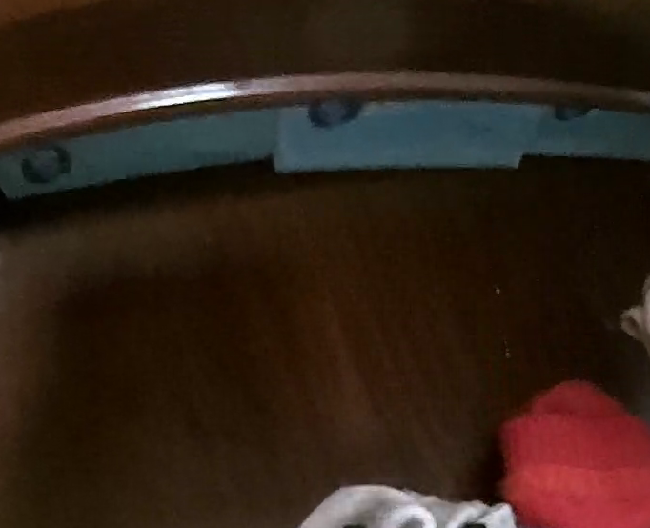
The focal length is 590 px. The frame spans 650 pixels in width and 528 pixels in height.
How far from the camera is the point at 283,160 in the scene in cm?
28.7

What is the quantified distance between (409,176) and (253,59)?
15.2 centimetres

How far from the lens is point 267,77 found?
171mm

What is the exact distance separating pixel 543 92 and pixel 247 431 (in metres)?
0.163

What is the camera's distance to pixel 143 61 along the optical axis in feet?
0.494

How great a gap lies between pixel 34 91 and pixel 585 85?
0.182 meters

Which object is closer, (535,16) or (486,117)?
(535,16)

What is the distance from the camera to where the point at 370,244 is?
264 millimetres

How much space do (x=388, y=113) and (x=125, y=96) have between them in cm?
14.8

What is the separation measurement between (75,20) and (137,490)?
14.7cm

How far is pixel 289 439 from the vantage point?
0.648 ft

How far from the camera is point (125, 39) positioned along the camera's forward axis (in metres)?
0.140

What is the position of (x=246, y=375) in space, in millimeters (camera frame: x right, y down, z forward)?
(-30, 40, 214)

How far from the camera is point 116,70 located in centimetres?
15.1

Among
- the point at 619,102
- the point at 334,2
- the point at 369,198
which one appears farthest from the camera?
the point at 369,198

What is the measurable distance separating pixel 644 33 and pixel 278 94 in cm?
12.1

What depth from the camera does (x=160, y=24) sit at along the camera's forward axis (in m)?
0.138

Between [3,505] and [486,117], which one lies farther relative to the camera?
[486,117]

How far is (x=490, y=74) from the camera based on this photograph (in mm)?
187

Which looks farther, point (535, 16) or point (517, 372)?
point (517, 372)

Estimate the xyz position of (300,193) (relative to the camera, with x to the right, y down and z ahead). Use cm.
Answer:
(-1.2, -3.4, 28.3)

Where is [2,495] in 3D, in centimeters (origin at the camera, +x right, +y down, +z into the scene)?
(-12.0, 7.4, 17.6)

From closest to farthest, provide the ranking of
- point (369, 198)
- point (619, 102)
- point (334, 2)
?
point (334, 2), point (619, 102), point (369, 198)
